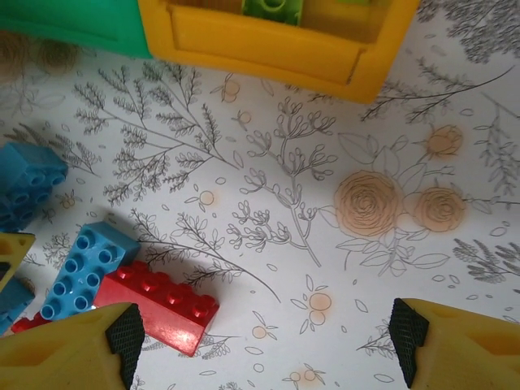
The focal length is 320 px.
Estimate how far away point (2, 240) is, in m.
0.169
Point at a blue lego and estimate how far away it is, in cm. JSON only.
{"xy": [101, 248], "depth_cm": 18.7}
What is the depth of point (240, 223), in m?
0.196
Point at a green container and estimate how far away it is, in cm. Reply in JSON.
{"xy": [107, 24], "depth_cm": 16.4}
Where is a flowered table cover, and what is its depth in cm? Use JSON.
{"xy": [307, 207], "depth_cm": 19.1}
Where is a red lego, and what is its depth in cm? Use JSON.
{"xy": [177, 314], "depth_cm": 17.0}
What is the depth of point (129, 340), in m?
0.086
